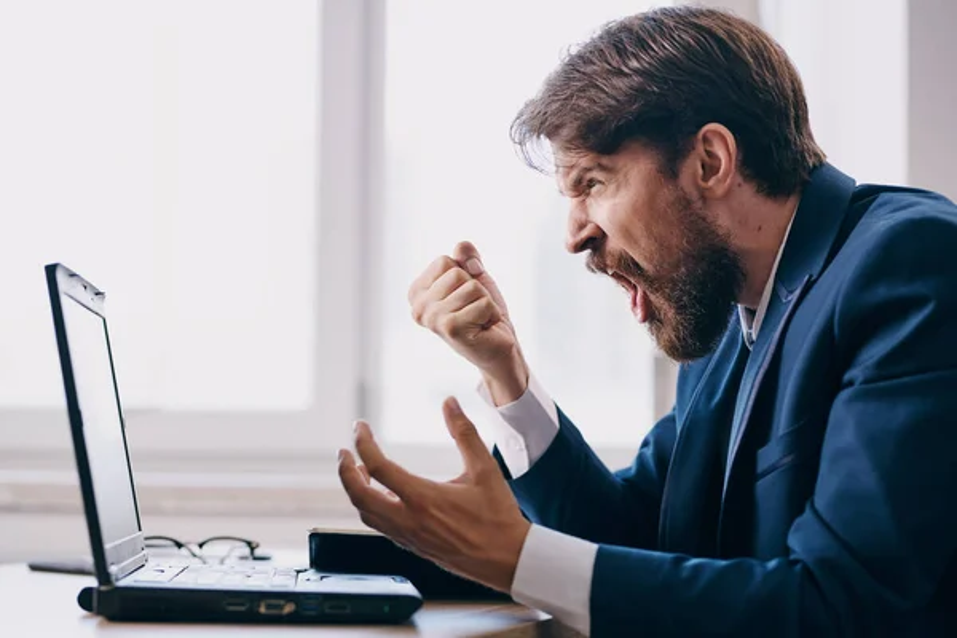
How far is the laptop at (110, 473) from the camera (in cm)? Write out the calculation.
Endpoints: (46, 270), (412, 617)
Real size ≈ 39.5 cm
Apparent size = √((412 − 46)² + (617 − 270)²) = 504 px
Focal length ≈ 1090 px
Distance from the camera = focal length × real size / apparent size = 1090 × 39.5 / 504 = 85.4 cm
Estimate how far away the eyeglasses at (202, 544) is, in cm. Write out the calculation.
Endpoints: (145, 547), (259, 549)
Real size ≈ 15.8 cm
Apparent size = √((259 − 145)² + (549 − 547)²) = 114 px
Distance from the camera = focal length × real size / apparent size = 1090 × 15.8 / 114 = 151.1 cm
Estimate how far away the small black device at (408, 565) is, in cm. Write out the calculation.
Endpoints: (307, 544), (510, 598)
Real size ≈ 21.0 cm
Apparent size = √((510 − 307)² + (598 − 544)²) = 210 px
Distance from the camera = focal length × real size / apparent size = 1090 × 21.0 / 210 = 109.0 cm
